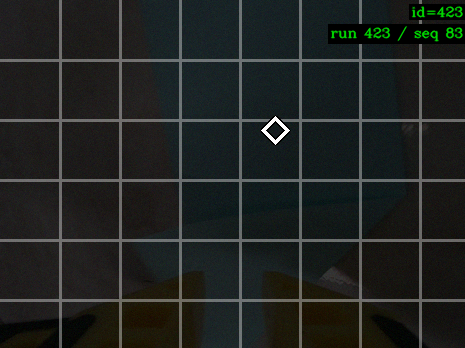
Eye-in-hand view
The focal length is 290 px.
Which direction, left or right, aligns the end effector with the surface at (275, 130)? right
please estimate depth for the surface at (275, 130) 10.2 cm
